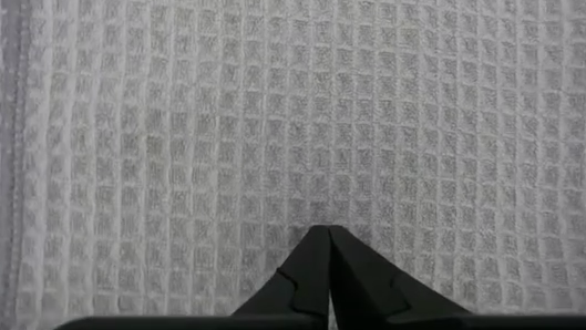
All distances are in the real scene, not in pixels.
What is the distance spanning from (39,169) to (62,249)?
0.027 metres

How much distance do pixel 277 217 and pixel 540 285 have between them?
104mm

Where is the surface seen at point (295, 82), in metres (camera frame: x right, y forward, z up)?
(0.001, 0.124, 0.028)

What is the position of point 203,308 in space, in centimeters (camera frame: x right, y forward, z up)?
(-3.0, 11.8, -4.8)

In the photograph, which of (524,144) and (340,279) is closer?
(340,279)

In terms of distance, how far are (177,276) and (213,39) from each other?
8.2cm

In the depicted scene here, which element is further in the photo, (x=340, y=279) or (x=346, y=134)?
(x=346, y=134)

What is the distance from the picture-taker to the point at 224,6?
0.125 m

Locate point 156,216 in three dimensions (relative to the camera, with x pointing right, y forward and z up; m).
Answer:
(-0.045, 0.118, -0.017)

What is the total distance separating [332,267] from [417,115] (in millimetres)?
69

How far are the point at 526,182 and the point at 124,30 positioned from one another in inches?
6.10

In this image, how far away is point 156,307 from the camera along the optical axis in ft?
0.384

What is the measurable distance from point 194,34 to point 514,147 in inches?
4.88

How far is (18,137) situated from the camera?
0.374ft

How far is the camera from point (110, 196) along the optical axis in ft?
0.378

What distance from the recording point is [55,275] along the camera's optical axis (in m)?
0.114

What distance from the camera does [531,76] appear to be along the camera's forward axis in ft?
0.449

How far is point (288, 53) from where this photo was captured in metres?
0.126

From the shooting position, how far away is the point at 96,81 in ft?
0.392

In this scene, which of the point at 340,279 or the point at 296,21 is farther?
the point at 296,21

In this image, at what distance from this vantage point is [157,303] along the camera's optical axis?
0.117 meters
